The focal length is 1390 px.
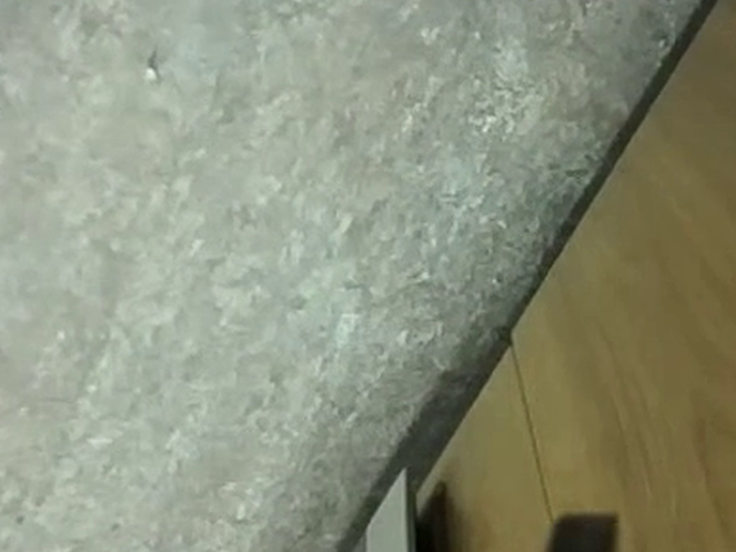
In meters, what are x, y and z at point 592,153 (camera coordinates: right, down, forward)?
(0.148, -0.083, 0.929)

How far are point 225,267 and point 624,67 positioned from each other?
0.289 meters

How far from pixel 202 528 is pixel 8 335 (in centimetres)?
17.7

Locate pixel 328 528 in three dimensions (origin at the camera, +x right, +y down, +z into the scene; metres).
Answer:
(-0.027, 0.177, 1.003)

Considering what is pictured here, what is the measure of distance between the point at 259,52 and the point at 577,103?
7.83 inches

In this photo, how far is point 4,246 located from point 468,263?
284 mm

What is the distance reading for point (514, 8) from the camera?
2.963 ft

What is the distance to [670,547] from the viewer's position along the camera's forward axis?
487 millimetres

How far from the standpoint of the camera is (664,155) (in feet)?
2.429

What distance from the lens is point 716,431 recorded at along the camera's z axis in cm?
50.0

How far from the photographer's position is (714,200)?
24.95 inches

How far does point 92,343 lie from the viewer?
0.968m

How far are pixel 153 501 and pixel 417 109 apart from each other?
1.056 feet

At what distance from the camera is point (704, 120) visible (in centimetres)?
70.7

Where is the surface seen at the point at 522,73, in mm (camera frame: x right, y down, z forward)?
(100, -131, 914)

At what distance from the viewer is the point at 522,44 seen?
2.984ft

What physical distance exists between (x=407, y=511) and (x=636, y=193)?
0.698 feet

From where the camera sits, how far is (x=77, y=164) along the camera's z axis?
36.81 inches
